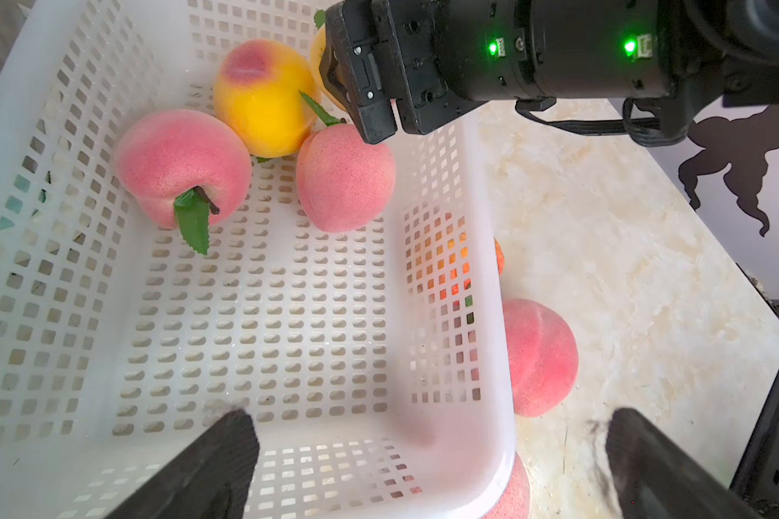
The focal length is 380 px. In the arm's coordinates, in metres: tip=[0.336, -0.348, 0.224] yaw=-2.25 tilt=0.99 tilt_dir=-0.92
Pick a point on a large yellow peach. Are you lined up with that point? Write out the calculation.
Large yellow peach: pixel (262, 78)
Going straight down, the gripper lands at: (328, 431)
Error right in the picture ≈ -0.077 m
Error up in the picture ≈ 0.207 m
Picture right, in the arm's axes = (cos(yaw), sin(yaw)) = (cos(-2.25), sin(-2.25)) = (-0.628, -0.778)
Picture up, in the arm's axes = (-sin(yaw), cos(yaw)) = (0.778, -0.628)
Move = error right · picture right + error up · picture up = -0.077 · (-0.628, -0.778) + 0.207 · (0.778, -0.628) = (0.209, -0.070) m
New position = tip + move = (0.336, -0.348) + (0.209, -0.070) = (0.545, -0.418) m
Distance to move = √(0.209² + (-0.070)²) = 0.220 m
Lined up (within 0.02 m)? 0.220 ≥ 0.02, so no
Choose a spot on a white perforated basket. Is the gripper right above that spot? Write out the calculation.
White perforated basket: pixel (70, 341)
Going straight down, the gripper lands at: (328, 431)
Error right in the picture ≈ -0.147 m
Error up in the picture ≈ 0.042 m
Picture right, in the arm's axes = (cos(yaw), sin(yaw)) = (cos(-2.25), sin(-2.25)) = (-0.628, -0.778)
Picture up, in the arm's axes = (-sin(yaw), cos(yaw)) = (0.778, -0.628)
Move = error right · picture right + error up · picture up = -0.147 · (-0.628, -0.778) + 0.042 · (0.778, -0.628) = (0.125, 0.088) m
New position = tip + move = (0.336, -0.348) + (0.125, 0.088) = (0.461, -0.260) m
Distance to move = √(0.125² + 0.088²) = 0.153 m
Lined up (within 0.02 m)? 0.153 ≥ 0.02, so no
